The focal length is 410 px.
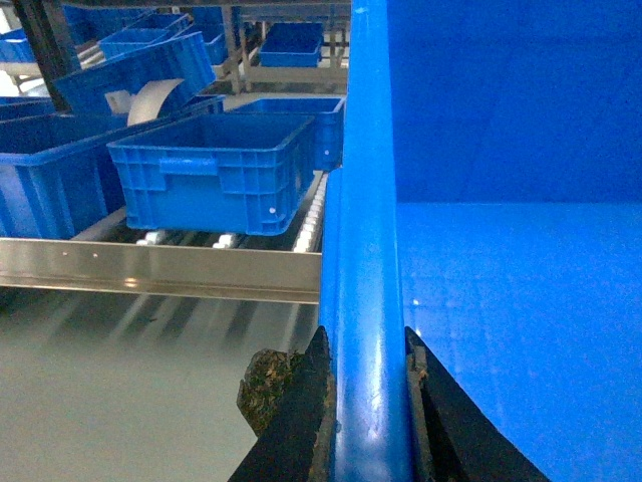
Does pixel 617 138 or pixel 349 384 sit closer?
pixel 349 384

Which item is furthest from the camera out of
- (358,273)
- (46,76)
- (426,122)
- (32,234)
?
(46,76)

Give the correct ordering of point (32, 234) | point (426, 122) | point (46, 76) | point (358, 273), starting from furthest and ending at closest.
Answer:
point (46, 76) > point (32, 234) > point (426, 122) > point (358, 273)

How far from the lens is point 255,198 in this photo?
0.750m

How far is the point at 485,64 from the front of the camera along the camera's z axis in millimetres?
211

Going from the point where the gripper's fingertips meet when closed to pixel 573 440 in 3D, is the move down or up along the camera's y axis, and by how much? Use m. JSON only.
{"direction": "down", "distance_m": 0.080}

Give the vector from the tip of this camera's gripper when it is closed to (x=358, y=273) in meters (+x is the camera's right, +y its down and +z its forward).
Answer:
(-0.002, -0.017, 0.002)

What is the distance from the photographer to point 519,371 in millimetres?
242

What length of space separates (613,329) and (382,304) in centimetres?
23.4

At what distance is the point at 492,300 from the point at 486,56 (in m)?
0.149

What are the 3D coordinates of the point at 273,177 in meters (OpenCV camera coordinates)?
(-0.099, -0.127, 0.704)

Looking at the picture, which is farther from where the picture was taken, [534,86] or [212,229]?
[212,229]

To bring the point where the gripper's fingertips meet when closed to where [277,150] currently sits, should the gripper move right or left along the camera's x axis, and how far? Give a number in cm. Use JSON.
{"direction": "left", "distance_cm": 9.9}

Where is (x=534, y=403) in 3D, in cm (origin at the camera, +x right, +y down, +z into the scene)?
(11.6, 8.7, 23.0)

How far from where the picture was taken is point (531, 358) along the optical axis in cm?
24.6

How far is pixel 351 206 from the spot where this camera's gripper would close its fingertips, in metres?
0.036

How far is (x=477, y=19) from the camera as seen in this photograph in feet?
0.651

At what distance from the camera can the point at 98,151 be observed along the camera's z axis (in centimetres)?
71.9

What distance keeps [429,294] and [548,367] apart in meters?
0.082

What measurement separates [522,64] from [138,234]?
2.272ft

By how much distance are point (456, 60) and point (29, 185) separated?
2.357ft

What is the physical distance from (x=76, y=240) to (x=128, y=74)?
75.8 cm

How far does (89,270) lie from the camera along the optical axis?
692 mm

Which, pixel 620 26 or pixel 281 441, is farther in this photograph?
pixel 620 26

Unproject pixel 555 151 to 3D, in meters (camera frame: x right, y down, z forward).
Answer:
(0.152, -0.067, 0.272)

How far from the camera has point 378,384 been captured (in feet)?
0.276

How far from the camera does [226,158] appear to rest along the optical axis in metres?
0.718
